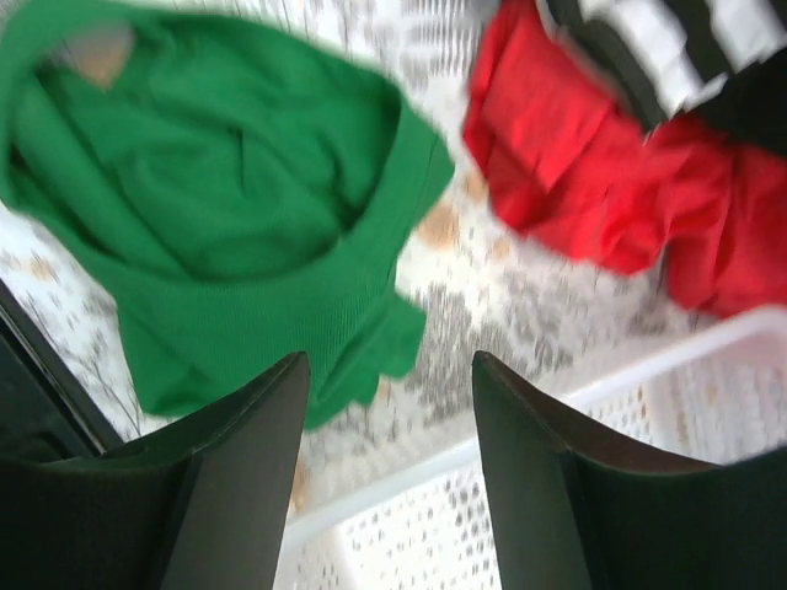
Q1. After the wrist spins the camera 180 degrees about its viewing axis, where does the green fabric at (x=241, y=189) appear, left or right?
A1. right

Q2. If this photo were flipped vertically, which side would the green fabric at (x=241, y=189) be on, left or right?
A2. left

